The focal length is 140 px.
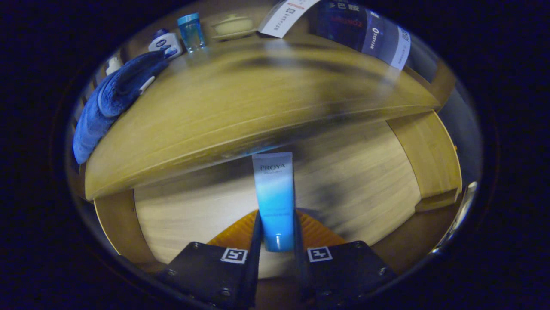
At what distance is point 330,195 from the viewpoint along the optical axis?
0.15 metres

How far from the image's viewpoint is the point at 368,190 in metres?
0.15

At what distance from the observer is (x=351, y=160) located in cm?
16.4

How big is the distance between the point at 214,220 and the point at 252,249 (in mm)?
88

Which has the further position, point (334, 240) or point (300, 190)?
point (300, 190)

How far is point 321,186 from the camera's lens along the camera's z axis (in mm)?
152

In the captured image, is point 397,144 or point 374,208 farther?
point 397,144

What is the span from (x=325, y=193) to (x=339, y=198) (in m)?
0.02

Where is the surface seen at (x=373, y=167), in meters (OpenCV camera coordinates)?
(0.128, 0.011, 0.160)

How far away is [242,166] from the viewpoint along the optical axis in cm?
16.3

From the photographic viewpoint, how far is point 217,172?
0.527 ft

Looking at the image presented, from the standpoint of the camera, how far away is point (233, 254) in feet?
0.20

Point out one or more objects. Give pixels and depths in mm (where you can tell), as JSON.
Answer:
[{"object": "tube", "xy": [274, 198], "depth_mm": 131}, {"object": "desk", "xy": [240, 107]}, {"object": "open drawer", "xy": [352, 189], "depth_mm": 150}]

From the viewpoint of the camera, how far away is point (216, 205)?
0.15 meters

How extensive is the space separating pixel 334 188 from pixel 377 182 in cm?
6.5

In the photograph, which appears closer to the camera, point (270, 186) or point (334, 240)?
point (334, 240)

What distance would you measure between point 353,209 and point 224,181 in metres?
0.16

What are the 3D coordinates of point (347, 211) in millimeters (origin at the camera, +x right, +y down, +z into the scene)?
(80, 68, 141)
